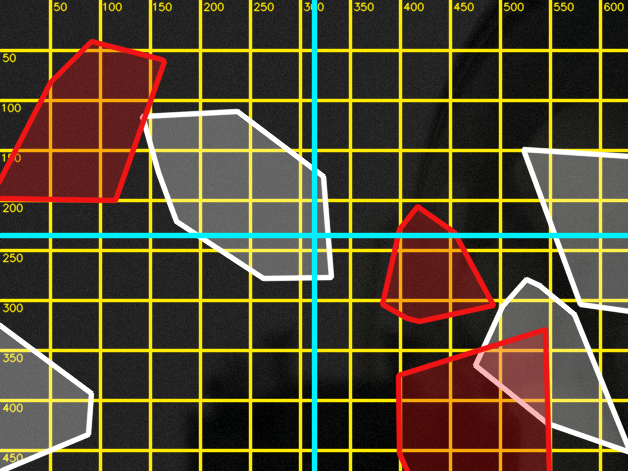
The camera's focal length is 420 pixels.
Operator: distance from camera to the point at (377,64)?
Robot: Roughly 50.0 cm
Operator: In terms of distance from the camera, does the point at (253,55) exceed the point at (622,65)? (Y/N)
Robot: Y
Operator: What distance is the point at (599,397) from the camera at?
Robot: Roughly 22.5 cm
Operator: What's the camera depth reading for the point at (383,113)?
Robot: Roughly 50.3 cm
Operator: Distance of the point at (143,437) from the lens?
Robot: Roughly 51.5 cm
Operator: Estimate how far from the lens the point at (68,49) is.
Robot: Roughly 49.7 cm
